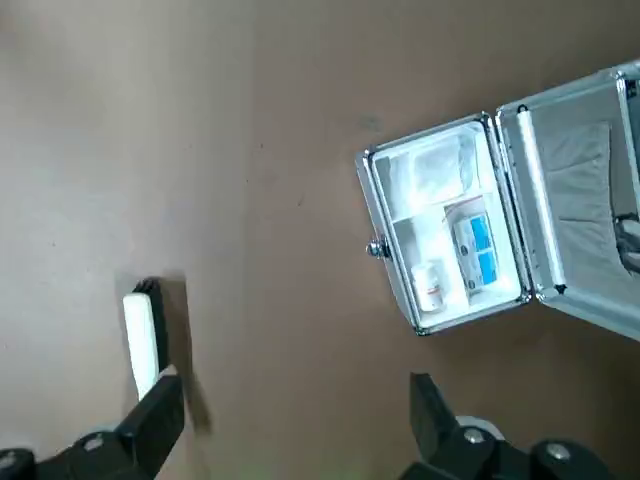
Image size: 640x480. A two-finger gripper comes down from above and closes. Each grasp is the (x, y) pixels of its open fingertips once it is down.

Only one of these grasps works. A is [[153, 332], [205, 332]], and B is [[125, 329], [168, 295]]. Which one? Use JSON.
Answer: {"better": "B", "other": "finger_hits_object"}

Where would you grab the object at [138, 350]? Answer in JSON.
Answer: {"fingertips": [[122, 329], [175, 336]]}

